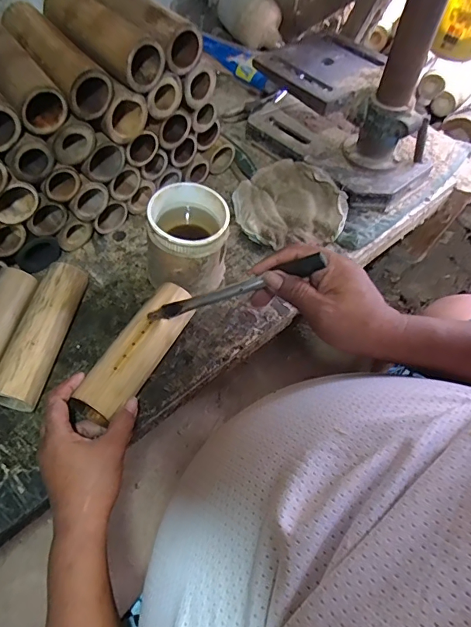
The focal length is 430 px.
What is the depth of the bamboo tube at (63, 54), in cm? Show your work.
Edges: (13, 2), (103, 115)
Real size ≈ 16.3 cm
Size in pixels = sqrt((103 - 13)^2 + (115 - 2)^2) = 144 px
Depth = focal length * real size / size in pixels = 430 * 16.3 / 144 = 48.7 cm
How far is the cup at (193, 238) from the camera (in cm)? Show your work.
Edges: (191, 183), (191, 295)
Real size ≈ 14.3 cm
Size in pixels = 295 - 183 = 112 px
Depth = focal length * real size / size in pixels = 430 * 14.3 / 112 = 54.9 cm
